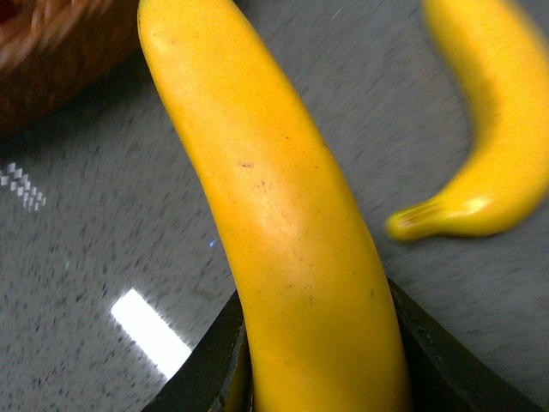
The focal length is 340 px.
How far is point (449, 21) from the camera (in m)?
0.20
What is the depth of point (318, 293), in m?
0.07
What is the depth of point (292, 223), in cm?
6.9
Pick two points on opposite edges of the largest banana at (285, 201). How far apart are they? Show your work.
Real size ~ 3.1 cm
Endpoints: (216, 223), (346, 182)
Size in the image = sqrt((346 - 216)**2 + (223 - 182)**2) = 136 px
